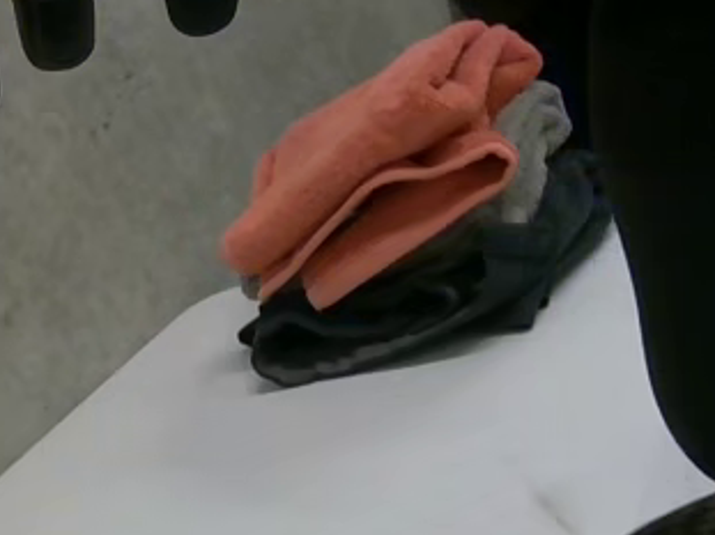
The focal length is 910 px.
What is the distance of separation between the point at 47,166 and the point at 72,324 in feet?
0.505

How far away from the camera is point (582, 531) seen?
1.233 feet

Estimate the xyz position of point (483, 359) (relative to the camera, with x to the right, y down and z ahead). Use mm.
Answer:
(75, 56, 558)

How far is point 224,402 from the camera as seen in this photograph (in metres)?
0.663

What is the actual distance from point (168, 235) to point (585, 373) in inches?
22.96

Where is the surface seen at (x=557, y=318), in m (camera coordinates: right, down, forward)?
(0.120, 0.032, 0.573)

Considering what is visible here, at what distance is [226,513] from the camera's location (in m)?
0.500

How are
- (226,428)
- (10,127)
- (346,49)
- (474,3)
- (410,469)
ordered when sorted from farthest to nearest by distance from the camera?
(474,3) → (346,49) → (10,127) → (226,428) → (410,469)

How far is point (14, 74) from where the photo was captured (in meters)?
0.838

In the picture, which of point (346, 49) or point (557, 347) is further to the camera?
point (346, 49)

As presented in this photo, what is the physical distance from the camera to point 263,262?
634 mm

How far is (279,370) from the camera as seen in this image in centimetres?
62.7

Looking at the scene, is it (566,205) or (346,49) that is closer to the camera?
(566,205)

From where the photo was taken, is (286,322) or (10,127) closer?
(286,322)

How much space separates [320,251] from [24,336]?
1.072 ft

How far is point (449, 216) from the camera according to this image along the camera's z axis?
56.3 cm

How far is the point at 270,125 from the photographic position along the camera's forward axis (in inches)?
46.38

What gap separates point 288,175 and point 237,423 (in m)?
0.177

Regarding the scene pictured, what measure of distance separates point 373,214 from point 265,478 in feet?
0.602

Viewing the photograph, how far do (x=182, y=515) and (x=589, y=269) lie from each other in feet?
1.014

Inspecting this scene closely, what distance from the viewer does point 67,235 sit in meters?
0.851

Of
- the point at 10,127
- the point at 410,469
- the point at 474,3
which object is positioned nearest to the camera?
the point at 410,469

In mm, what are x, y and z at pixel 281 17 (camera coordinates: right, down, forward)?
(-105, -333, 1253)
